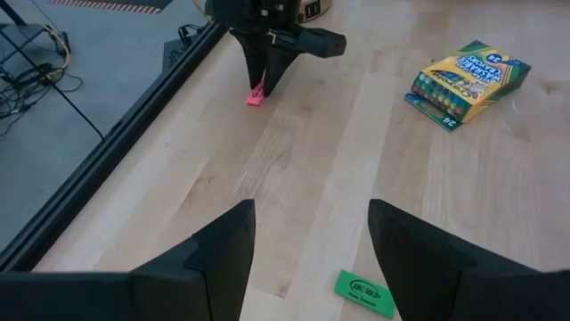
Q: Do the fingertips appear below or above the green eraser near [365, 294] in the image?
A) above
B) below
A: A) above
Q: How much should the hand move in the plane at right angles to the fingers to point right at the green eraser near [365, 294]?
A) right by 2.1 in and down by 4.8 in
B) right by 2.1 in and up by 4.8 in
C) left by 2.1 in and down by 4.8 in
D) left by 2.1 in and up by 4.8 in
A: A) right by 2.1 in and down by 4.8 in
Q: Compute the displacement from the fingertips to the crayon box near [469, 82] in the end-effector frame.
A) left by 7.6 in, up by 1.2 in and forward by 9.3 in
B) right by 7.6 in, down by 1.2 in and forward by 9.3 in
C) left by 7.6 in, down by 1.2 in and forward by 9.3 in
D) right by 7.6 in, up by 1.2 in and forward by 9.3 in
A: D) right by 7.6 in, up by 1.2 in and forward by 9.3 in
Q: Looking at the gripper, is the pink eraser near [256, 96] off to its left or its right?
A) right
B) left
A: B) left
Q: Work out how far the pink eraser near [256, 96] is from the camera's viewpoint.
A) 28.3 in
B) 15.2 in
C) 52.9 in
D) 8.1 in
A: B) 15.2 in
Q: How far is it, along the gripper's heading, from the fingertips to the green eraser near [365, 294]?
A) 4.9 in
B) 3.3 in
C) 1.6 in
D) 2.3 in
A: B) 3.3 in
